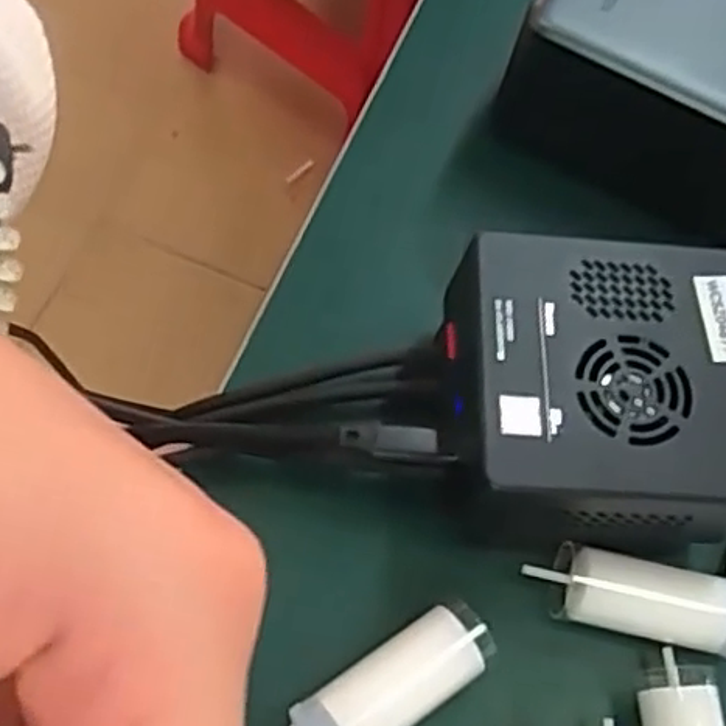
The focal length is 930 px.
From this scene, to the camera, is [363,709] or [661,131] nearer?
[363,709]

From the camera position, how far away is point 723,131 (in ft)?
0.916

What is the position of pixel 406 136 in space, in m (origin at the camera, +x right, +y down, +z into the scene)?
(0.015, -0.079, 0.328)

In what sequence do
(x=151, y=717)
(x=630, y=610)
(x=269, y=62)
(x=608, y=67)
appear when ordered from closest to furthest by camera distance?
1. (x=151, y=717)
2. (x=630, y=610)
3. (x=608, y=67)
4. (x=269, y=62)

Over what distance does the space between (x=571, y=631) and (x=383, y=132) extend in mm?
179

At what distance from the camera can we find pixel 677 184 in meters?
0.301

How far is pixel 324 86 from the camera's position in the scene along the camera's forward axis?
1.147m

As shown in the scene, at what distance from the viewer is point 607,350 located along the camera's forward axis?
0.778ft

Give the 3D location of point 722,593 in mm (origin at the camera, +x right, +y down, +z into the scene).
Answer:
(96, 62, 247)

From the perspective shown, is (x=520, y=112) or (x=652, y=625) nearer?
(x=652, y=625)

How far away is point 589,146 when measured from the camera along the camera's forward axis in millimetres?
304

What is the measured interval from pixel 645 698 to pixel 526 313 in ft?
0.339

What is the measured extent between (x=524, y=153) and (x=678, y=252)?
0.264 feet

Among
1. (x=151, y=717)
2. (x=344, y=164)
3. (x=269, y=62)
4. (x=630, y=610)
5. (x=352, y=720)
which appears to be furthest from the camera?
(x=269, y=62)

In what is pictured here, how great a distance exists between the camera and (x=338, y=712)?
22.1 cm

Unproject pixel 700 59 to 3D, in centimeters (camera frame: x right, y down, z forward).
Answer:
(10.1, -9.0, 28.2)

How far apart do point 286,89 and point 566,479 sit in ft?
3.430

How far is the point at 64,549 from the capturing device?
0.096m

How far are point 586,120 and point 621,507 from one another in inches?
5.15

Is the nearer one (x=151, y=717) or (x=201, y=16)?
(x=151, y=717)

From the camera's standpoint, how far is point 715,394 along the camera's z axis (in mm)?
235

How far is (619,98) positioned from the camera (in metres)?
0.286

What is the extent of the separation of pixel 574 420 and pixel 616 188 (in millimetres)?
115
